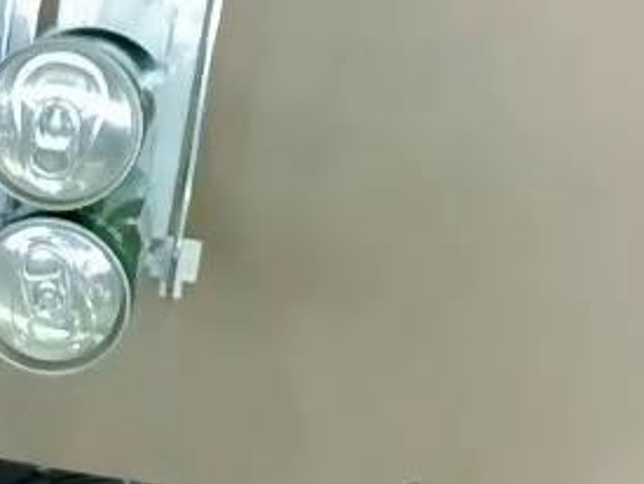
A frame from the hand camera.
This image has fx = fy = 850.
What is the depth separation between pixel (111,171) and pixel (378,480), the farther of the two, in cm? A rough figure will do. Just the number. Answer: 20
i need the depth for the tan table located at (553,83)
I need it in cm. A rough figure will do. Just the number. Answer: 40
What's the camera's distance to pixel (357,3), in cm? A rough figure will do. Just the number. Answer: 38
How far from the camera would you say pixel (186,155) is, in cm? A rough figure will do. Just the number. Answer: 38
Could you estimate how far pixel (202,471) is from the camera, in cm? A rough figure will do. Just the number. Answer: 43
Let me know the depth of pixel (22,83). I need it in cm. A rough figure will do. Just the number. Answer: 24
